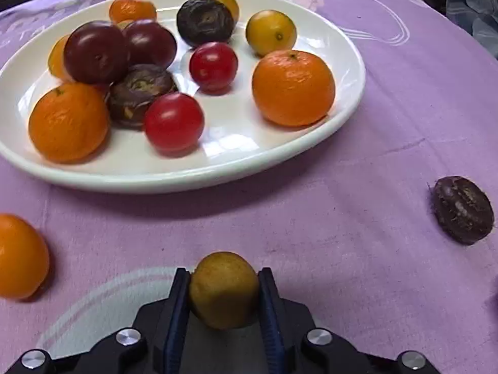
### I want a half-size crop that excludes the red tomato at <174, 119>. Which half do I discard, right or left?
left

### In a per-half count of items, which half's total, left or right, does the dark brown fruit at <462, 209> not add to?
left

### If the dark brown fruit at <462, 209> drifted to the right in the image, would it gain clearance from the red tomato at <174, 119>?
yes

